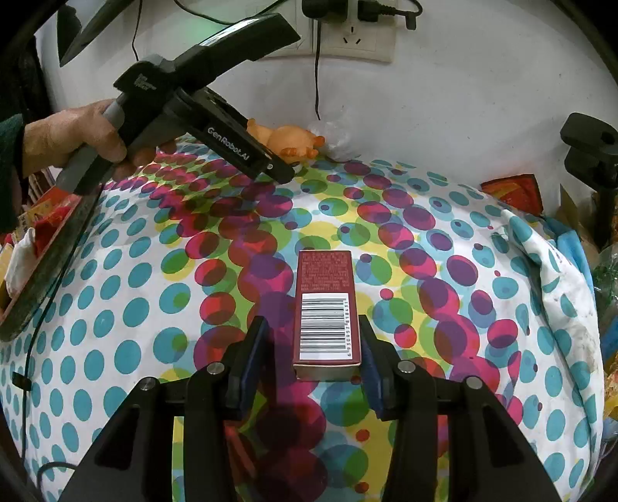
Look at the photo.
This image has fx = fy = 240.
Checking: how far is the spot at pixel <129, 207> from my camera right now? approx. 21.0 cm
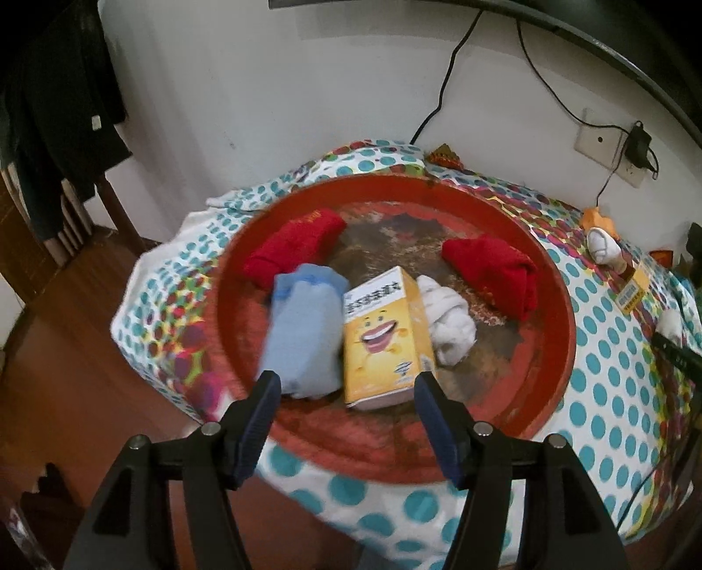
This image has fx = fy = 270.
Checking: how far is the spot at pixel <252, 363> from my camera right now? approx. 20.0 cm
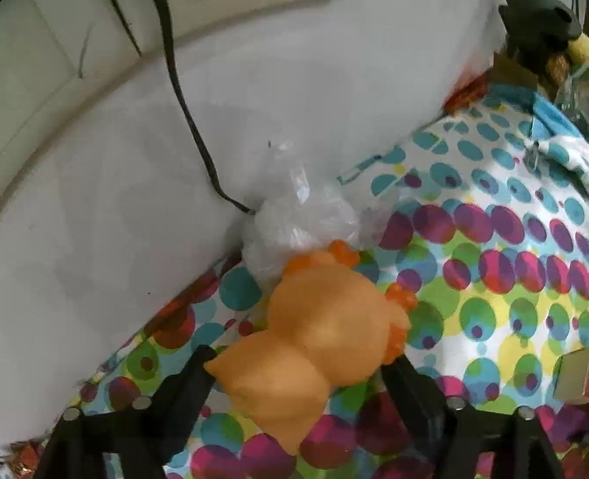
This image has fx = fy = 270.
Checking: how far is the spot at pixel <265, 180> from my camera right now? approx. 12.7 cm
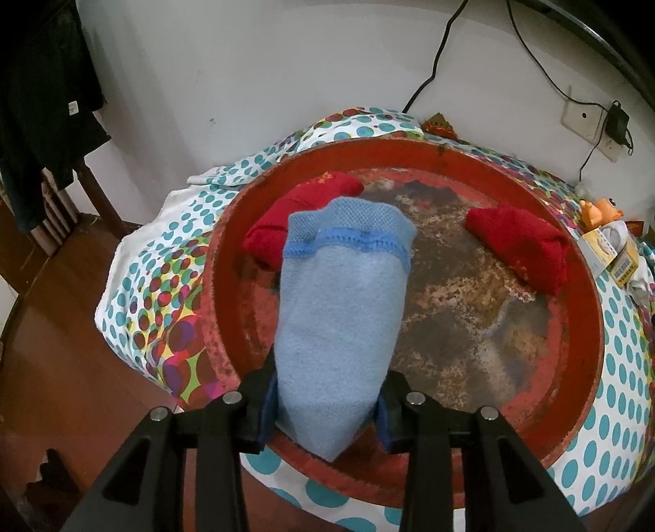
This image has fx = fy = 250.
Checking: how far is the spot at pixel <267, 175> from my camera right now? approx. 20.7 cm
